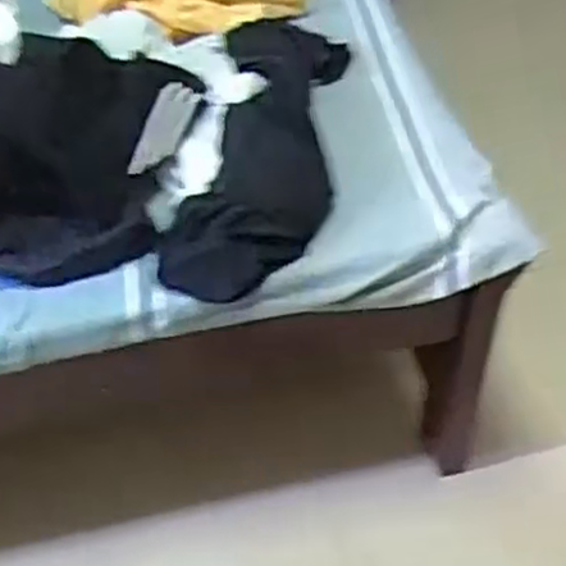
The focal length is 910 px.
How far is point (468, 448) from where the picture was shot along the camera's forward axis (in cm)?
126.6

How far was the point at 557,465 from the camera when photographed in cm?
129.3

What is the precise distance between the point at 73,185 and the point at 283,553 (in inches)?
20.80

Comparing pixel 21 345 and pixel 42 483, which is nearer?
pixel 21 345

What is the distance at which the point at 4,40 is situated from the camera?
97.5 cm

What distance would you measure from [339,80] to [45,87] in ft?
1.184

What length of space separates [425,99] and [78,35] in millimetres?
430

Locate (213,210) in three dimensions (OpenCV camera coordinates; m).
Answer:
(-0.071, -0.073, 0.927)

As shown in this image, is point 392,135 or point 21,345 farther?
point 392,135

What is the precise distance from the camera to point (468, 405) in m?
1.213

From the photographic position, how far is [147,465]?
1176 millimetres

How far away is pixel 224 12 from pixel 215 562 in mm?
697

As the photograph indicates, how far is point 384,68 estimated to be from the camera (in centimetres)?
117.5

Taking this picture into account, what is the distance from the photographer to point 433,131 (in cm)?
108.6

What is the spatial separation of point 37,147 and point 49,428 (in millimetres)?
323

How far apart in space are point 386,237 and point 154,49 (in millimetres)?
384

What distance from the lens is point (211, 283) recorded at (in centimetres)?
91.5

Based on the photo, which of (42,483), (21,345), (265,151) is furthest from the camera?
(42,483)

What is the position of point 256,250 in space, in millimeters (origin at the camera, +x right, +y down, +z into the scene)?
(-27, -33, 925)

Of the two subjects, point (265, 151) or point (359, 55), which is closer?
point (265, 151)

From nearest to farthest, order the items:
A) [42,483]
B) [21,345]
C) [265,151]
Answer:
[21,345] → [265,151] → [42,483]

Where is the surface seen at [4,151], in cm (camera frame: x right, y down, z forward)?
(-28.8, -13.6, 94.5)

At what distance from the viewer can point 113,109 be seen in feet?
3.347
